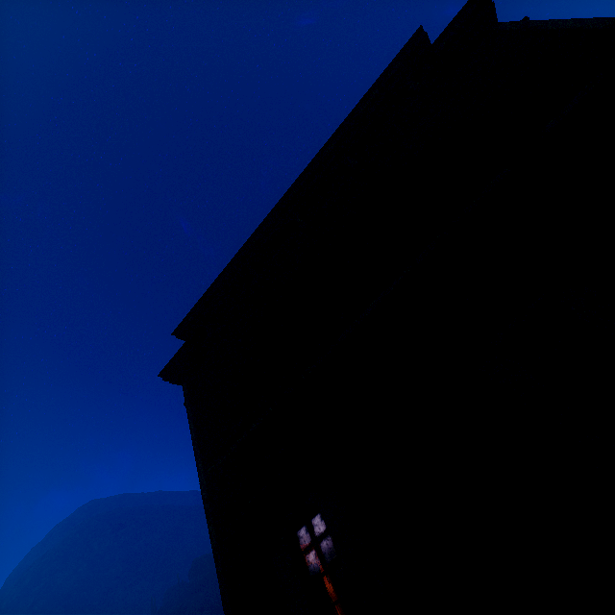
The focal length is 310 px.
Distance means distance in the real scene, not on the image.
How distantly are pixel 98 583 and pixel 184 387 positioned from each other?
348 feet

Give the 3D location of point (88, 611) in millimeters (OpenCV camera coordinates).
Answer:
(-48744, 67813, 68562)

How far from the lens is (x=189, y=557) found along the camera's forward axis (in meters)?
78.9

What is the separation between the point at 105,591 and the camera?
238 ft

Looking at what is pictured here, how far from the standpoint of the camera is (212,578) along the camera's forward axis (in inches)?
2138

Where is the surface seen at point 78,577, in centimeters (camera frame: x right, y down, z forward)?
(-5851, 6881, 7850)

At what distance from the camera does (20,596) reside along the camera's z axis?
256 ft

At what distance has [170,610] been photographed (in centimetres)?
5181

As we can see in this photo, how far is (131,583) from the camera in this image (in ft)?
239

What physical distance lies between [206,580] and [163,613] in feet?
34.7

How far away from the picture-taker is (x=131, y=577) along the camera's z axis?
7469cm

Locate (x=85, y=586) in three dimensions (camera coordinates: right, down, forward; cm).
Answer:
(-5430, 6814, 7506)

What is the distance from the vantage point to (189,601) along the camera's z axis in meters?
51.0

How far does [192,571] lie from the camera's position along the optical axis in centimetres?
5788
